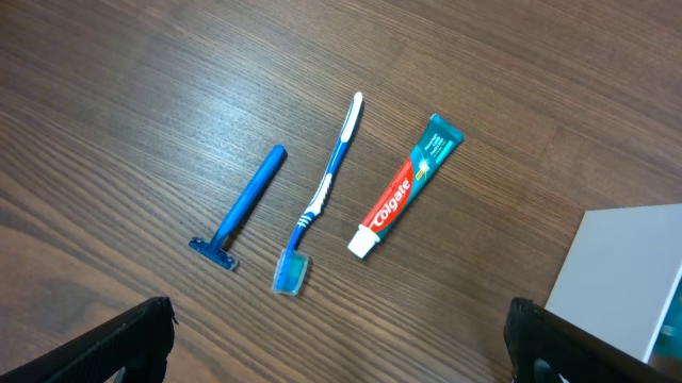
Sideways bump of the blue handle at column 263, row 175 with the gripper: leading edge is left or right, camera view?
Left
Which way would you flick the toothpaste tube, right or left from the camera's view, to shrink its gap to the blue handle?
Left
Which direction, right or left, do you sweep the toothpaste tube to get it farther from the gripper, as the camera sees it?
Right
